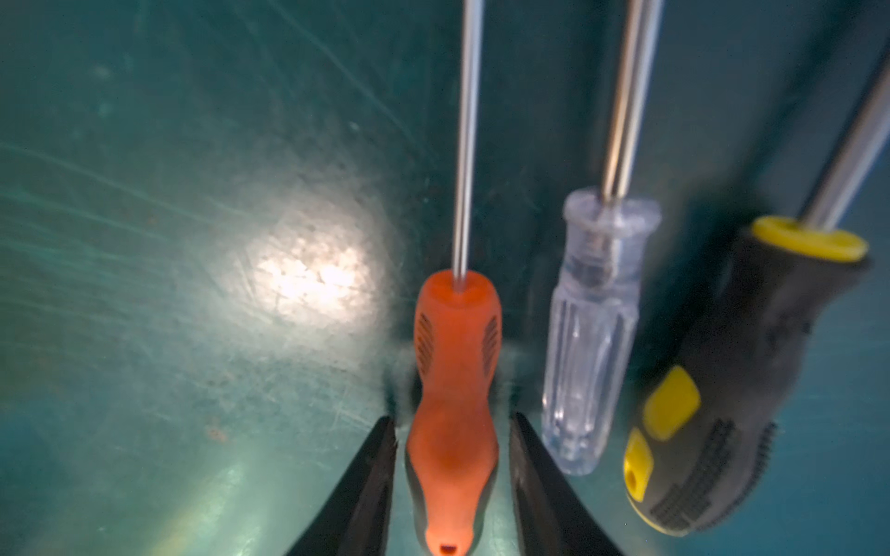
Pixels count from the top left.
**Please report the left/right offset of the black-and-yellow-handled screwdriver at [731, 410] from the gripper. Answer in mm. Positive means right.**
+59

